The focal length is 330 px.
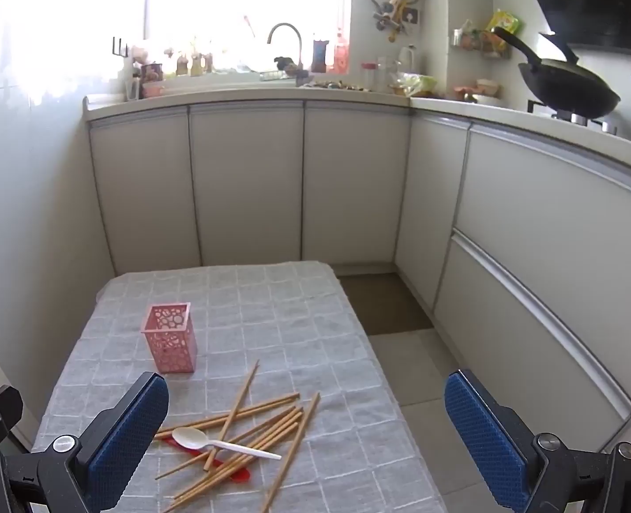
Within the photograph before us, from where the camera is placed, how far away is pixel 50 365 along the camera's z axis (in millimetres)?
643

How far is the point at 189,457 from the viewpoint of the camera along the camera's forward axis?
1.176 feet

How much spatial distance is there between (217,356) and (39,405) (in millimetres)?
569

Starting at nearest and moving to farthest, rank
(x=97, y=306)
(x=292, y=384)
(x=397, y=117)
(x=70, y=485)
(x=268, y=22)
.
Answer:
(x=70, y=485), (x=292, y=384), (x=97, y=306), (x=397, y=117), (x=268, y=22)

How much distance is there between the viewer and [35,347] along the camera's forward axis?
594 mm

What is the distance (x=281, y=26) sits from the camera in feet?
3.767

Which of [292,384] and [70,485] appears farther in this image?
[292,384]

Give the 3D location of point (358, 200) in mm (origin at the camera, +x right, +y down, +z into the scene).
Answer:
(160, -209, 1214)

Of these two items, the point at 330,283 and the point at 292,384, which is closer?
the point at 292,384

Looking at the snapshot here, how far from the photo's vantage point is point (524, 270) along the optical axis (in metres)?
0.614

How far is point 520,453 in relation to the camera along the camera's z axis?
5.1cm

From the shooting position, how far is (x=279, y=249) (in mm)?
1245

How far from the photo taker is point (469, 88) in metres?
1.202

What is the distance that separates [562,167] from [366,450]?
1.970 ft

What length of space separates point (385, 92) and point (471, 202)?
2.865ft

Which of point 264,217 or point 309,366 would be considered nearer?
point 309,366

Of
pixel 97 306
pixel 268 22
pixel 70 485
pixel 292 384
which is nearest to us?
pixel 70 485

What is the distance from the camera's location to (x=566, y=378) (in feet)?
1.534

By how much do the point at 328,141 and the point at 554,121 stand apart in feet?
2.498

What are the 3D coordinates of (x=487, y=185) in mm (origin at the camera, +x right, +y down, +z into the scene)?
(429, -182, 729)

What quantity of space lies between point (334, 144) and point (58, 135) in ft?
3.008

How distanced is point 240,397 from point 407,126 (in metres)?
1.050

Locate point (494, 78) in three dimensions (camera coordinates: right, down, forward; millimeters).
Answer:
(851, -857, 1230)
